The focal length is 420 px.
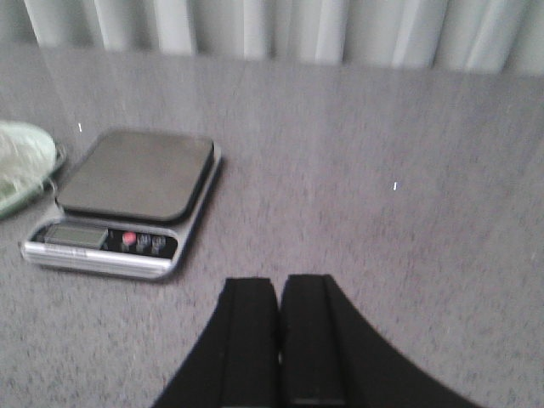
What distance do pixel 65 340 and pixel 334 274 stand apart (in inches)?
9.48

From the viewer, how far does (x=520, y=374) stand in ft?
1.10

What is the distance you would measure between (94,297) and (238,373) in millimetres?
346

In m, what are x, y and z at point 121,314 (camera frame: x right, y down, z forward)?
(-0.129, 0.104, 0.367)

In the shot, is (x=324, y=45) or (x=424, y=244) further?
(x=324, y=45)

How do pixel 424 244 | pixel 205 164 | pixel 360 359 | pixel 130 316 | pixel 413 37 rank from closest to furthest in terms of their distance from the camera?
pixel 360 359, pixel 130 316, pixel 424 244, pixel 205 164, pixel 413 37

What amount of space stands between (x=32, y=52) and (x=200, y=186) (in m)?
0.52

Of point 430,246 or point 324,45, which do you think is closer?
point 430,246

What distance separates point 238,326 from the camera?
8.8cm

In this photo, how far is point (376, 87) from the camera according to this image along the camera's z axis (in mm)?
678

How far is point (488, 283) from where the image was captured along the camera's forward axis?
0.40m

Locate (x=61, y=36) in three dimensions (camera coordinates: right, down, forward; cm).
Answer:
(-38.8, -29.5, 78.9)

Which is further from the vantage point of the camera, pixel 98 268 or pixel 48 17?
pixel 48 17

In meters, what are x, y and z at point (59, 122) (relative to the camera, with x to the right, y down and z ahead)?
(-0.289, -0.098, 0.580)

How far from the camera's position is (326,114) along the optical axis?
0.61m

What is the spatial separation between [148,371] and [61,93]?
481mm

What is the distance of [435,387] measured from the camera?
6.9 centimetres

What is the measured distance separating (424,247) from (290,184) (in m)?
0.16

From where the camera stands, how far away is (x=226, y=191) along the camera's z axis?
1.588 ft

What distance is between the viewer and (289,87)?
0.67 metres

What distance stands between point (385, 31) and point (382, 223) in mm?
419

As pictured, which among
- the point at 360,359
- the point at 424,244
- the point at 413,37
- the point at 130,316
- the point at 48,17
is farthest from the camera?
the point at 48,17

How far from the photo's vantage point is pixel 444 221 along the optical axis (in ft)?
1.50
